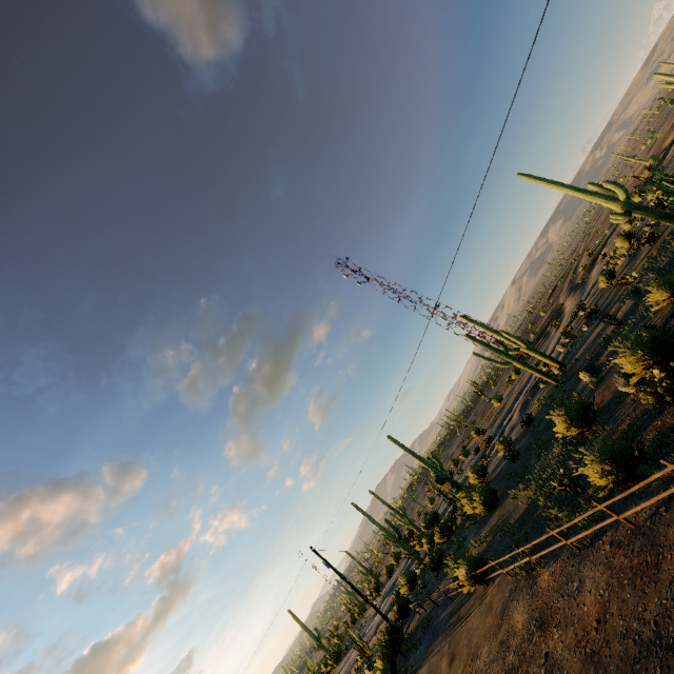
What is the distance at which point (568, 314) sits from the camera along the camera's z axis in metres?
54.8

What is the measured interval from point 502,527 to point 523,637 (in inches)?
351

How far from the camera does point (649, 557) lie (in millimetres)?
7828

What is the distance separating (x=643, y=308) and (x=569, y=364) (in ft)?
33.6

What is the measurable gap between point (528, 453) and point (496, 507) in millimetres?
4370

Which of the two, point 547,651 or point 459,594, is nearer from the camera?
point 547,651

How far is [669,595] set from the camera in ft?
22.0

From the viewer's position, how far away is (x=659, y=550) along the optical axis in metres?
7.69

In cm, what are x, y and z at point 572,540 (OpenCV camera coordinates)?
(744, 644, 1065)

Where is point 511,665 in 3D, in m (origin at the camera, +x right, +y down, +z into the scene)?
(5.33, 10.02, 10.30)

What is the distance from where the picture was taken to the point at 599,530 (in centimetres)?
1040

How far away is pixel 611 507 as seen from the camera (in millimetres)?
10570

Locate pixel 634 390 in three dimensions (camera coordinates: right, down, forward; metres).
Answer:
(12.65, 2.26, 14.33)

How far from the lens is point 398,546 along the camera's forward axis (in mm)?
33438

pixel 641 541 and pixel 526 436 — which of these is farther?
pixel 526 436

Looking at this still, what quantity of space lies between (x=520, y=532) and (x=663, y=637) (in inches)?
447

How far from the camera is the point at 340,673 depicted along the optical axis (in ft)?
140

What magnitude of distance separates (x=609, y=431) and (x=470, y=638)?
35.1 ft

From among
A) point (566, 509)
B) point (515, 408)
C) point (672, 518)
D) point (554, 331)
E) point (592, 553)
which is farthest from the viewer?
point (554, 331)

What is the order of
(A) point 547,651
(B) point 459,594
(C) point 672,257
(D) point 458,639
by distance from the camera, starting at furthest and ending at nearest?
(C) point 672,257 > (B) point 459,594 > (D) point 458,639 > (A) point 547,651

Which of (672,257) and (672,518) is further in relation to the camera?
(672,257)

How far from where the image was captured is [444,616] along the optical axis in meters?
19.4

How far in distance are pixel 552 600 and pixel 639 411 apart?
768 centimetres
